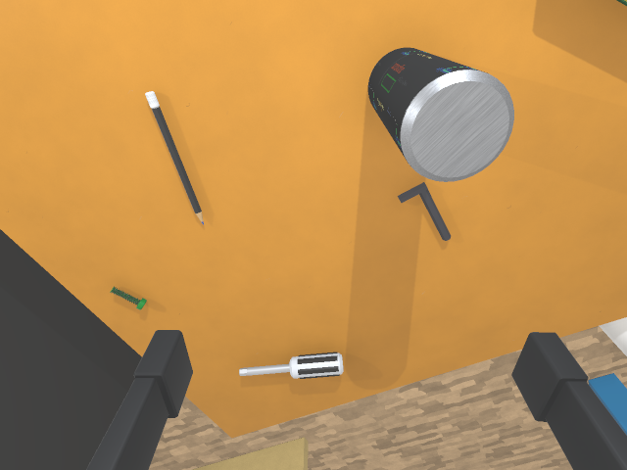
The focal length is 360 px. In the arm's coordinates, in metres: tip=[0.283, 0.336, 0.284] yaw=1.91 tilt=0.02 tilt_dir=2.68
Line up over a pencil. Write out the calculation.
Pencil: at (173, 153)
Going straight down, the gripper lands at: (328, 135)
Offset right in the image ~ -0.130 m
Offset up in the image ~ -0.013 m
Image right, in the arm's axes = (cos(yaw), sin(yaw)) = (cos(1.91), sin(1.91)) = (-0.333, 0.943)
Image up, in the arm's axes = (-sin(yaw), cos(yaw)) = (-0.943, -0.333)
Move = offset right * image right + offset up * image up = -0.130 * (-0.333, 0.943) + (-0.013) * (-0.943, -0.333) = (0.056, -0.118) m
Goal = tip + move = (0.283, 0.336) + (0.056, -0.118) = (0.339, 0.218) m
Length of the move = sqrt(0.056**2 + (-0.118)**2) = 0.131 m
Lined up already (within 0.02 m)? 0.131 >= 0.02, so no
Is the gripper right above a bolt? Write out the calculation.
Bolt: at (129, 298)
Going straight down, the gripper lands at: (328, 135)
Offset right in the image ~ -0.208 m
Offset up in the image ~ -0.171 m
Image right, in the arm's axes = (cos(yaw), sin(yaw)) = (cos(1.91), sin(1.91)) = (-0.333, 0.943)
Image up, in the arm's axes = (-sin(yaw), cos(yaw)) = (-0.943, -0.333)
Move = offset right * image right + offset up * image up = -0.208 * (-0.333, 0.943) + (-0.171) * (-0.943, -0.333) = (0.231, -0.139) m
Goal = tip + move = (0.283, 0.336) + (0.231, -0.139) = (0.514, 0.197) m
Length of the move = sqrt(0.231**2 + (-0.139)**2) = 0.270 m
Lined up (within 0.02 m)? 0.270 >= 0.02, so no
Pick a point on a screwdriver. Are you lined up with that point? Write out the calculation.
Screwdriver: at (303, 366)
Going straight down, the gripper lands at: (328, 135)
Offset right in the image ~ -0.024 m
Offset up in the image ~ -0.264 m
Image right, in the arm's axes = (cos(yaw), sin(yaw)) = (cos(1.91), sin(1.91)) = (-0.333, 0.943)
Image up, in the arm's axes = (-sin(yaw), cos(yaw)) = (-0.943, -0.333)
Move = offset right * image right + offset up * image up = -0.024 * (-0.333, 0.943) + (-0.264) * (-0.943, -0.333) = (0.257, 0.065) m
Goal = tip + move = (0.283, 0.336) + (0.257, 0.065) = (0.540, 0.401) m
Length of the move = sqrt(0.257**2 + 0.065**2) = 0.265 m
Lined up (within 0.02 m)? 0.265 >= 0.02, so no
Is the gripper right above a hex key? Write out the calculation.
Hex key: at (429, 207)
Going straight down, the gripper lands at: (328, 135)
Offset right in the image ~ 0.093 m
Offset up in the image ~ -0.064 m
Image right, in the arm's axes = (cos(yaw), sin(yaw)) = (cos(1.91), sin(1.91)) = (-0.333, 0.943)
Image up, in the arm's axes = (-sin(yaw), cos(yaw)) = (-0.943, -0.333)
Move = offset right * image right + offset up * image up = 0.093 * (-0.333, 0.943) + (-0.064) * (-0.943, -0.333) = (0.029, 0.109) m
Goal = tip + move = (0.283, 0.336) + (0.029, 0.109) = (0.312, 0.445) m
Length of the move = sqrt(0.029**2 + 0.109**2) = 0.113 m
Lined up (within 0.02 m)? 0.113 >= 0.02, so no
